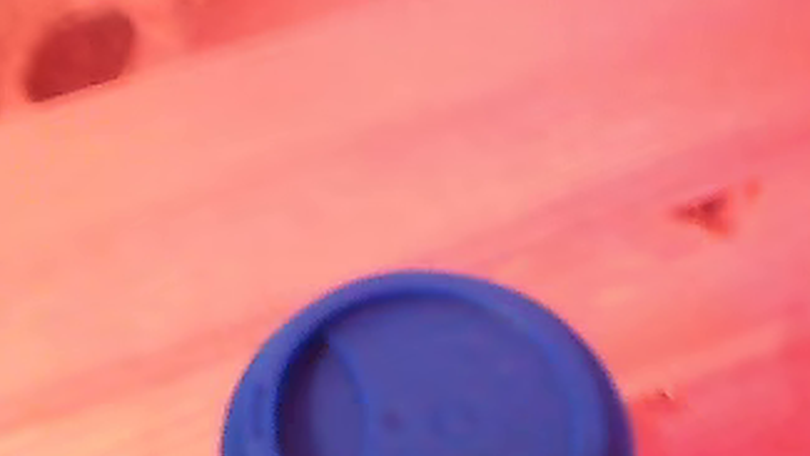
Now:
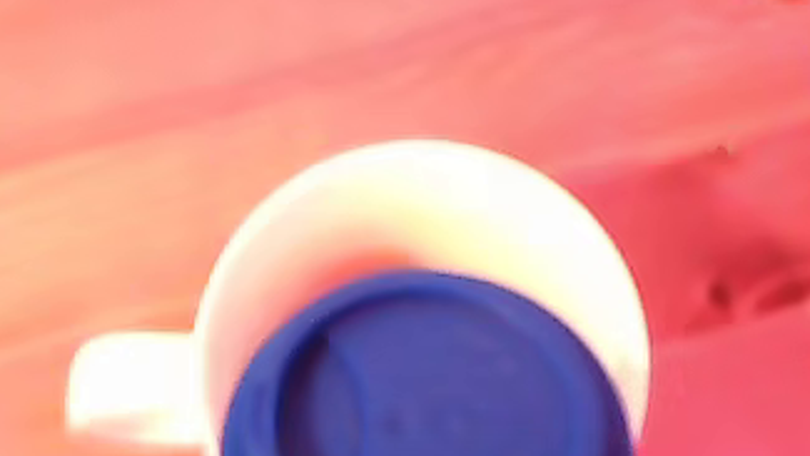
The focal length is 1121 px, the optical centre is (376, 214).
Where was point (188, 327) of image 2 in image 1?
out of view
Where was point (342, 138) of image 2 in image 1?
hidden
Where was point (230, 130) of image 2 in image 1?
[169, 401]
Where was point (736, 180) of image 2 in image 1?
[679, 425]
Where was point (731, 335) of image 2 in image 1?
out of view
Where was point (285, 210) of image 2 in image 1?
out of view
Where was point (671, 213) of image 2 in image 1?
out of view
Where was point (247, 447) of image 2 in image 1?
on the gripper
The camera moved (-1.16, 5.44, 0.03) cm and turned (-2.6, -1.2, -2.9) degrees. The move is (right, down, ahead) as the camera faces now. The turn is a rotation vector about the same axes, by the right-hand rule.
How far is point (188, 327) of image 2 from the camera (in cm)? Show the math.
In image 1: out of view, so can't triangulate
Estimated depth ≈ 27.5 cm
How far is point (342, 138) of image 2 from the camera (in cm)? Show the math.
In image 1: hidden, so can't triangulate
Estimated depth ≈ 29.2 cm
